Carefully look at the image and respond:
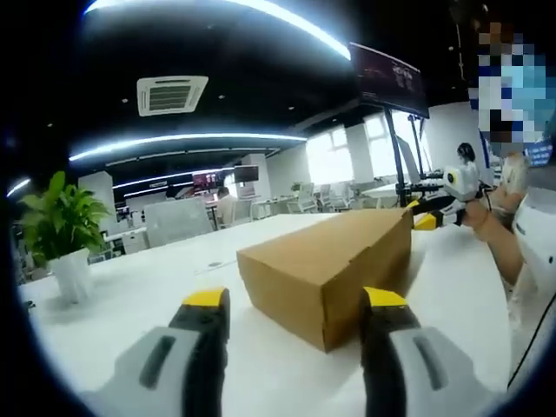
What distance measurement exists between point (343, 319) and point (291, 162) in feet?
18.942

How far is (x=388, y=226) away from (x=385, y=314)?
17.9cm

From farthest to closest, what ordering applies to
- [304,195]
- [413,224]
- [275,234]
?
[304,195] → [275,234] → [413,224]

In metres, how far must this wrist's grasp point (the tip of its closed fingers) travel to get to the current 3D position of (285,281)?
0.038

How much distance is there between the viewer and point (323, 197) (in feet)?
14.732

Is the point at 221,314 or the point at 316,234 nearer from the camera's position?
the point at 221,314

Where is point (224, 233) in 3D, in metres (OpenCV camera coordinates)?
(-0.344, 0.115, 0.893)

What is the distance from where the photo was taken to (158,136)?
8.978 feet

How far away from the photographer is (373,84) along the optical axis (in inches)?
24.95

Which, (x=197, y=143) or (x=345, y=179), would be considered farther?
(x=345, y=179)

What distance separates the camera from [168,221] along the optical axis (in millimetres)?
962

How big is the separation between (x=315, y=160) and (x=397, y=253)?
5.544 meters

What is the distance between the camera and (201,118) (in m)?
2.847

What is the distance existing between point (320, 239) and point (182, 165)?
5.890 m

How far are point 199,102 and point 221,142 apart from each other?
85.96 inches

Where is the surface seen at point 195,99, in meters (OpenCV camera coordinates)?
(-1.373, -1.588, 1.976)

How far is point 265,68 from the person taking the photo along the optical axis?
1984 millimetres

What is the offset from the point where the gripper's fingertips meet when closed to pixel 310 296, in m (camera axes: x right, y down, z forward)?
(0.018, 0.019, 0.012)

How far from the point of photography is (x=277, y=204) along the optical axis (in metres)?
4.022

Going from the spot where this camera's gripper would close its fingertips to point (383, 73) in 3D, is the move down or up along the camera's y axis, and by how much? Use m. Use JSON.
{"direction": "up", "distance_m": 0.734}

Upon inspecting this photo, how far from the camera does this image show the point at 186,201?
1083mm

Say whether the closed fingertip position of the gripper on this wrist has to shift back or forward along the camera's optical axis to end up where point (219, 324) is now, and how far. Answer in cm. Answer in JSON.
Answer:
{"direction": "back", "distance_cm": 5.6}

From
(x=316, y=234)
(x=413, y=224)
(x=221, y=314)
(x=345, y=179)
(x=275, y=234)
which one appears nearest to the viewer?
(x=221, y=314)

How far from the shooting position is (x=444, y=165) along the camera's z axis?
2943 millimetres

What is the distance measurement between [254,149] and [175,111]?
134.45 inches

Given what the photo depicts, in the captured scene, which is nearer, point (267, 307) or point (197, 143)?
point (267, 307)

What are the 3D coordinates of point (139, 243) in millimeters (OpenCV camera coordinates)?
(-2302, 496, 2019)
